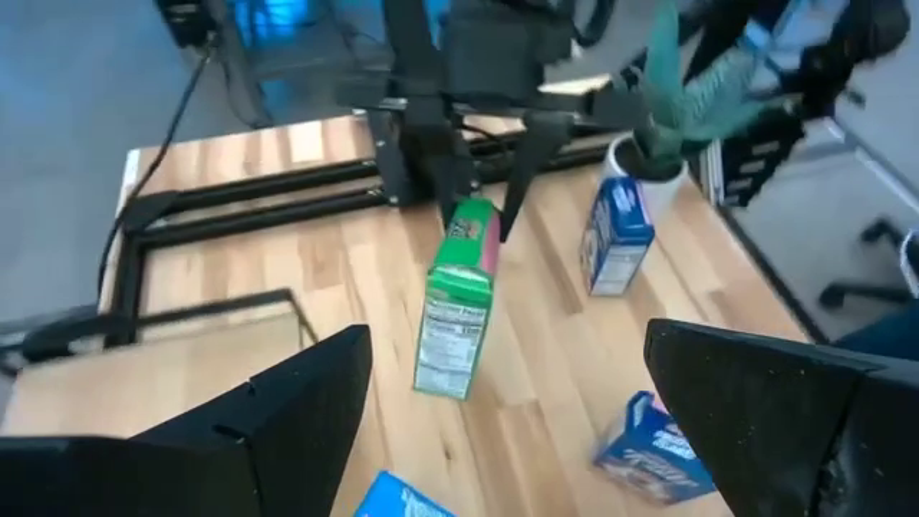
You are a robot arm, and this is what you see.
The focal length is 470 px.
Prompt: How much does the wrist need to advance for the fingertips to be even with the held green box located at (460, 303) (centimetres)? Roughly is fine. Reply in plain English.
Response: Close to 14 centimeters.

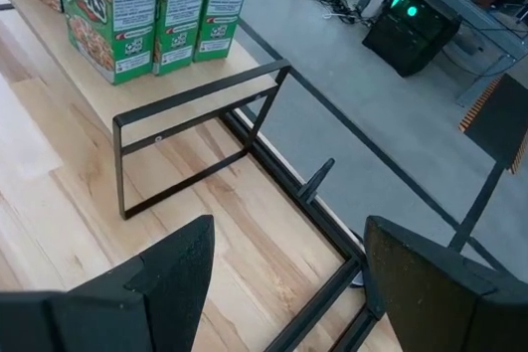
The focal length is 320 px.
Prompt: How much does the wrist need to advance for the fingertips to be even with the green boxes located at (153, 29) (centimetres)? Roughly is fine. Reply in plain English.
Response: Close to 21 centimeters.

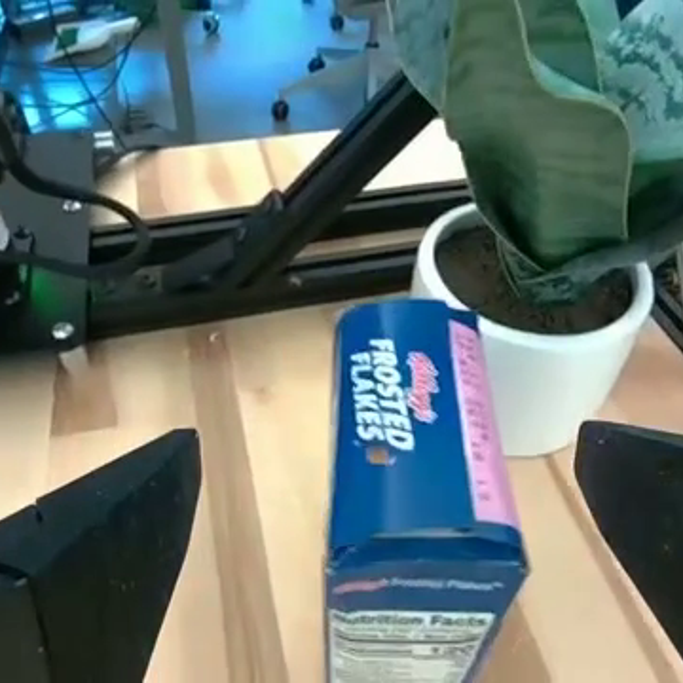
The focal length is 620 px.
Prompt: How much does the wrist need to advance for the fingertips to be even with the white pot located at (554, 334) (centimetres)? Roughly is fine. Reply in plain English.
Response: Close to 15 centimeters.

